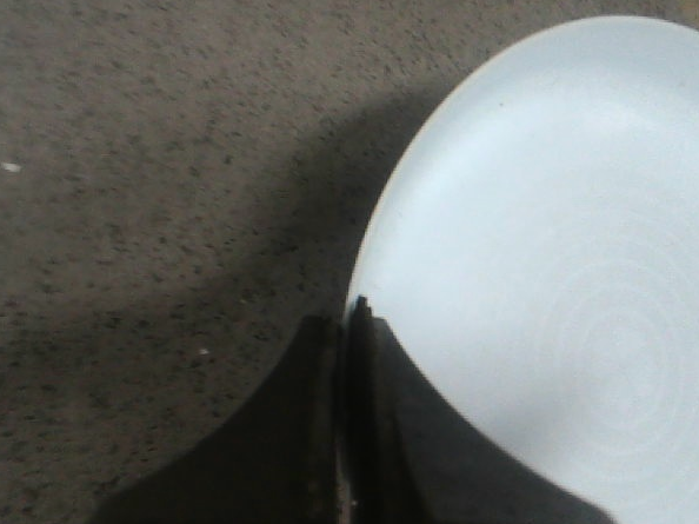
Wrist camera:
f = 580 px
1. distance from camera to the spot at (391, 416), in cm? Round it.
8 cm
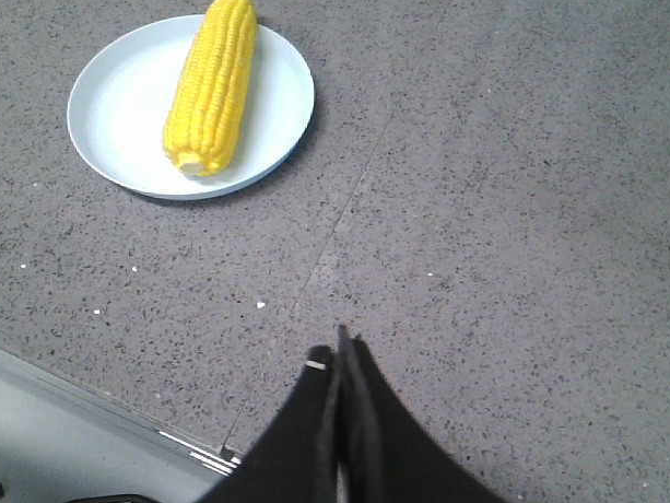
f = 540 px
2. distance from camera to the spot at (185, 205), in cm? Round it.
38 cm
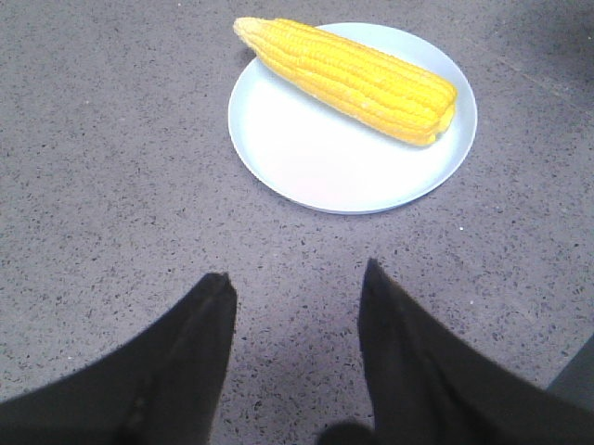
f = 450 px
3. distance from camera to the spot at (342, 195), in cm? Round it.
32 cm
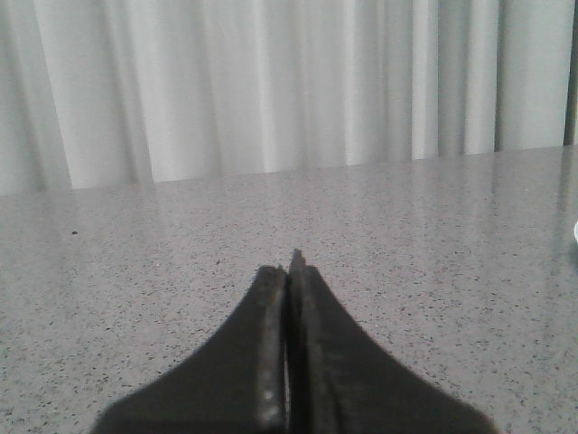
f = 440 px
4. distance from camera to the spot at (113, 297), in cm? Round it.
36 cm
